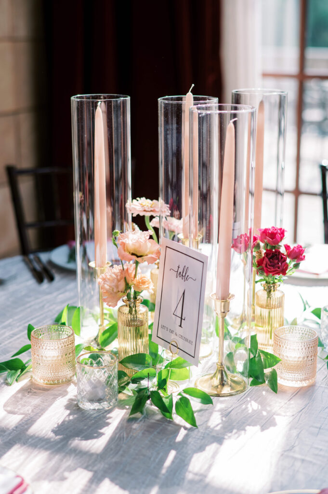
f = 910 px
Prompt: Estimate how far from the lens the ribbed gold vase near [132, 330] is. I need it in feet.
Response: ~4.4 ft

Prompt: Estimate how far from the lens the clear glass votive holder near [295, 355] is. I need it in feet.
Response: ~4.3 ft

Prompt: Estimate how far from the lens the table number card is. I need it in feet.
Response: ~4.3 ft

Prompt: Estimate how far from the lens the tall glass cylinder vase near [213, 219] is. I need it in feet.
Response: ~4.2 ft

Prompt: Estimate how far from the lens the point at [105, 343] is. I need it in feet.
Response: ~4.7 ft

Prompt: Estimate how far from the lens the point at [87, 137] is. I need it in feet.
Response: ~4.6 ft

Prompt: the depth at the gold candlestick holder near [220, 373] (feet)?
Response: ~4.3 ft

